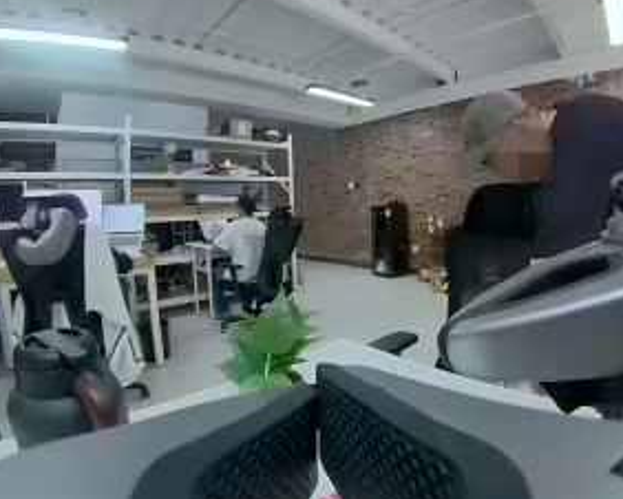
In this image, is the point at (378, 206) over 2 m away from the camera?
Yes.
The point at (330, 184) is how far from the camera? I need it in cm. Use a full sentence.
The point at (330, 184) appears at a camera distance of 564.1 cm.
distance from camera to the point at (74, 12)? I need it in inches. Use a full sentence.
Measured from the camera, the point at (74, 12) is 65.4 in away.
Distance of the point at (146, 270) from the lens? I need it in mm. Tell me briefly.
The point at (146, 270) is at a depth of 2082 mm.
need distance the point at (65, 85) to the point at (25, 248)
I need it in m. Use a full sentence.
The segment joining the point at (65, 85) and the point at (25, 248) has a length of 2.755 m.
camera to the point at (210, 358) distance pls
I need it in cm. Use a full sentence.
The camera is separated from the point at (210, 358) by 233.2 cm.
